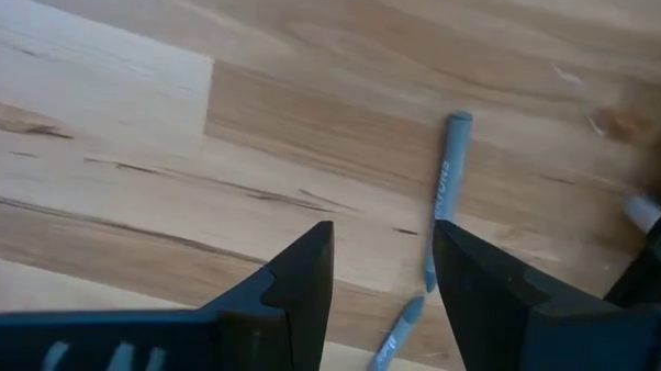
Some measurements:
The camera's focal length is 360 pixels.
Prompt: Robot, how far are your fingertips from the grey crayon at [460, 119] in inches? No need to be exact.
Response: 2 in

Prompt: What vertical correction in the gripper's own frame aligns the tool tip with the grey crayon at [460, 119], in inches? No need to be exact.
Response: 1 in up

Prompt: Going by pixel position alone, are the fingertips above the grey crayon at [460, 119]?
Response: no

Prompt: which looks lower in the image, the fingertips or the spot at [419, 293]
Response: the spot at [419, 293]

